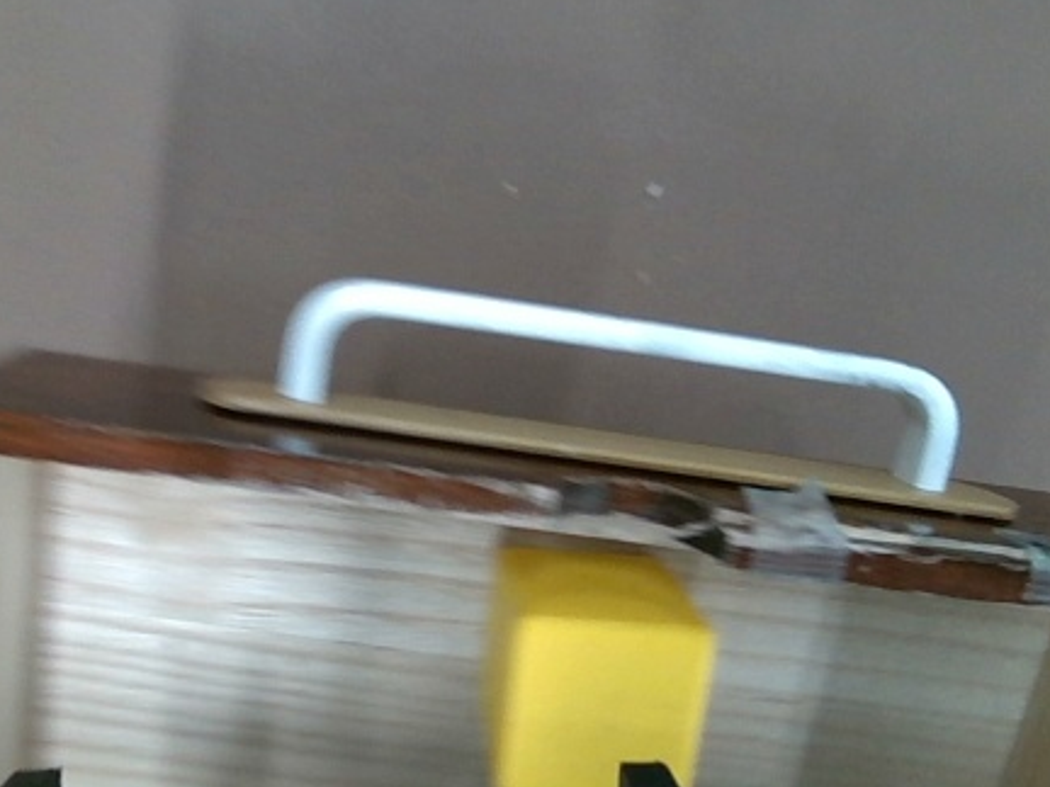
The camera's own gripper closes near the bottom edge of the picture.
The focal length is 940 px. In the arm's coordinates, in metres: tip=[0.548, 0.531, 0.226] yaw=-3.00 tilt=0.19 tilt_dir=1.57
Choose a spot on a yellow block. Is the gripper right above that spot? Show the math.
Yellow block: pixel (601, 703)
Going straight down, the gripper lands at: (374, 537)
Offset right in the image: about 0.055 m
Offset up in the image: about -0.022 m
Image right, in the arm's axes = (cos(yaw), sin(yaw)) = (cos(-3.00), sin(-3.00)) = (-0.990, -0.141)
Image up, in the arm's axes = (-sin(yaw), cos(yaw)) = (0.141, -0.990)
Move = offset right * image right + offset up * image up = 0.055 * (-0.990, -0.141) + (-0.022) * (0.141, -0.990) = (-0.058, 0.014) m
Target = tip + move = (0.548, 0.531) + (-0.058, 0.014) = (0.490, 0.545) m
Length of the move = sqrt((-0.058)^2 + 0.014^2) = 0.060 m
Lined up (within 0.02 m)? 0.060 >= 0.02, so no
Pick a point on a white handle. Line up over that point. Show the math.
White handle: pixel (621, 341)
Going straight down, the gripper lands at: (374, 537)
Offset right in the image: about 0.060 m
Offset up in the image: about 0.061 m
Image right, in the arm's axes = (cos(yaw), sin(yaw)) = (cos(-3.00), sin(-3.00)) = (-0.990, -0.141)
Image up, in the arm's axes = (-sin(yaw), cos(yaw)) = (0.141, -0.990)
Move = offset right * image right + offset up * image up = 0.060 * (-0.990, -0.141) + 0.061 * (0.141, -0.990) = (-0.051, -0.069) m
Target = tip + move = (0.548, 0.531) + (-0.051, -0.069) = (0.497, 0.462) m
Length of the move = sqrt((-0.051)^2 + (-0.069)^2) = 0.086 m
Lined up before the move (within 0.02 m)? 0.086 >= 0.02, so no
